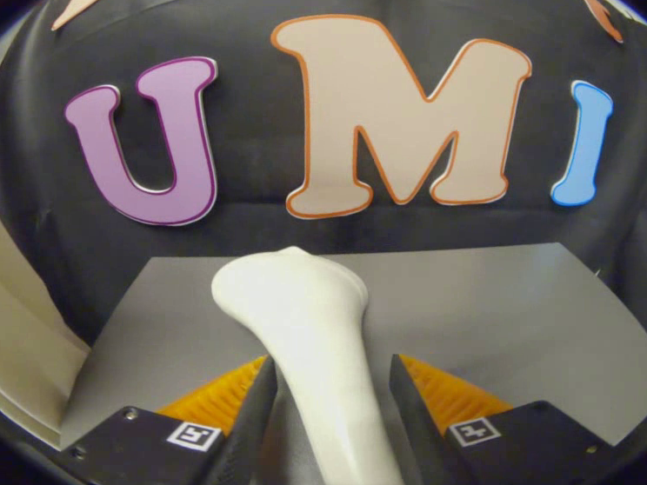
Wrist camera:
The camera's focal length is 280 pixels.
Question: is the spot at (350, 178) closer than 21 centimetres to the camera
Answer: no

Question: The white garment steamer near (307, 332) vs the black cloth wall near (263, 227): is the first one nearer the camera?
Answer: yes

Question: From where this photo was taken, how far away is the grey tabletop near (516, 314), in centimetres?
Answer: 19.3 centimetres

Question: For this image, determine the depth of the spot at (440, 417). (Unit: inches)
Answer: 3.0 inches

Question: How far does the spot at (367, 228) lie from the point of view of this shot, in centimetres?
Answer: 43.4 centimetres

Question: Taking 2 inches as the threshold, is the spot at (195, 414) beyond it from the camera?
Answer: yes

